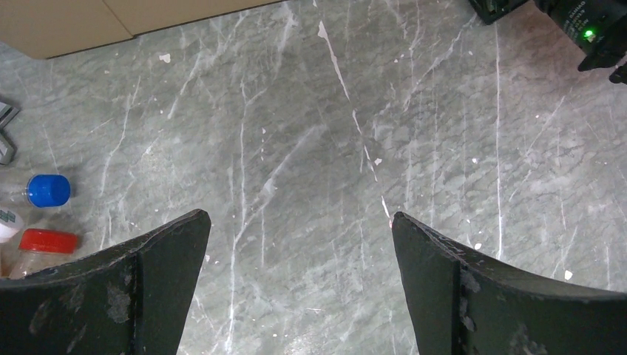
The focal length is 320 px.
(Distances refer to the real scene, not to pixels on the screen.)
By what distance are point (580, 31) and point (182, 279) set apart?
342 millimetres

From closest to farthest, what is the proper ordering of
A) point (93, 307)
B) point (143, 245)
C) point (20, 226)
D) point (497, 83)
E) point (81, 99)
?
point (93, 307)
point (143, 245)
point (20, 226)
point (81, 99)
point (497, 83)

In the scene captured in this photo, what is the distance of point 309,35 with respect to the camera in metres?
0.365

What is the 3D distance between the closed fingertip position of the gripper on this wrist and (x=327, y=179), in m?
0.196

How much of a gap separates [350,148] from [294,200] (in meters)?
0.084

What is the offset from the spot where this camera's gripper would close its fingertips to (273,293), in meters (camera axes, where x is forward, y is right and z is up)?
(0.173, -0.033, -0.097)

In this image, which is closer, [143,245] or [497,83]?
[143,245]

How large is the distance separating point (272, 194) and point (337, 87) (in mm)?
140

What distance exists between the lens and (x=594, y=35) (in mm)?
251

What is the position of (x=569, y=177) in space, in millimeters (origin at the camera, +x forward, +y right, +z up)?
(364, 297, 2)

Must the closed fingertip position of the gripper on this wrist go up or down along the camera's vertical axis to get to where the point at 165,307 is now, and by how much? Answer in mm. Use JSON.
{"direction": "down", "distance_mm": 25}

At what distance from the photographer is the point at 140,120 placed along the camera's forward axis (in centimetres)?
33.7

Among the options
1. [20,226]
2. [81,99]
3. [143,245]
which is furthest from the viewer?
[81,99]

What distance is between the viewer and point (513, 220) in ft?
1.155

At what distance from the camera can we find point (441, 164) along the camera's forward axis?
35.5 cm

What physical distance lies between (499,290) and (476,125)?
0.346m

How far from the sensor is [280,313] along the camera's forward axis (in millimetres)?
320

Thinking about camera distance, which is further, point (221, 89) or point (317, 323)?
point (221, 89)

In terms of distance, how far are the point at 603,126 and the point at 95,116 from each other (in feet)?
1.898

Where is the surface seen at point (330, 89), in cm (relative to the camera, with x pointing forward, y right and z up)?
(35.8, 2.0, 10.1)

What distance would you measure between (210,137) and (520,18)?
39.9 cm

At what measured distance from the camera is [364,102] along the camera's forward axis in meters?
0.359

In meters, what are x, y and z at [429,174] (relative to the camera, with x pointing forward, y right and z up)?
(0.352, 0.129, 0.005)

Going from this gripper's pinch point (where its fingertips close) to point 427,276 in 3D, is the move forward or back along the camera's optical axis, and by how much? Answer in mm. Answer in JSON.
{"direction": "back", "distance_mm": 45}

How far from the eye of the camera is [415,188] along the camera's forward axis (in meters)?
0.349

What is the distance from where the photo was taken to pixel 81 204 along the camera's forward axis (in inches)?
12.59

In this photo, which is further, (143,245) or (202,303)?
(202,303)
